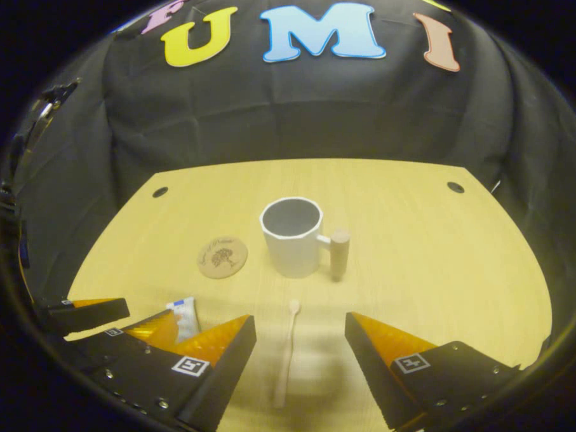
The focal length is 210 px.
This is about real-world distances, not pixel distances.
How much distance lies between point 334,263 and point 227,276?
0.527ft

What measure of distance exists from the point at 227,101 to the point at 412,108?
0.585 m

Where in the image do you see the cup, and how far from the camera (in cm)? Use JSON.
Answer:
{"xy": [293, 237], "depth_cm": 21.7}

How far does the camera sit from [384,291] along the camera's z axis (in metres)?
0.252

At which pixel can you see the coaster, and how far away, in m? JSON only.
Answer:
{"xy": [222, 257], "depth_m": 0.318}

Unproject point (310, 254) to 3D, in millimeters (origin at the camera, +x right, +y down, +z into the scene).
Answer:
(27, 52, 246)

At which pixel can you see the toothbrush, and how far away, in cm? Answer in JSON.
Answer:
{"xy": [283, 382], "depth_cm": 16.3}

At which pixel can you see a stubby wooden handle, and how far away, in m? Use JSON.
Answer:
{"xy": [339, 253], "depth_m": 0.219}

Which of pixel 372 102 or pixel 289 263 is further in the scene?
pixel 372 102

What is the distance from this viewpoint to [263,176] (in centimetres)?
54.0

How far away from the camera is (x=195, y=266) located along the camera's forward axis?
31.1 cm

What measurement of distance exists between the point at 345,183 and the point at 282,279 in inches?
12.46

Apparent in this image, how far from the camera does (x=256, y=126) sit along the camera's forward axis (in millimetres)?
632

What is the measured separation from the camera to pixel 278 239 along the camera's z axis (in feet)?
0.729

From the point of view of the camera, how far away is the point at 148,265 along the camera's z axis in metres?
0.317

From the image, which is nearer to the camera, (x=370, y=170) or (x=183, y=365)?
(x=183, y=365)

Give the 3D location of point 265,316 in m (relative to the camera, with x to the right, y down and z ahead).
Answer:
(-0.030, 0.145, 0.238)

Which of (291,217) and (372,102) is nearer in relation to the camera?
(291,217)

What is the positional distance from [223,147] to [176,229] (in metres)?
0.444

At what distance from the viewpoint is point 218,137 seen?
0.683 meters

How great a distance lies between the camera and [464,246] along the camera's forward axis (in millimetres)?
291
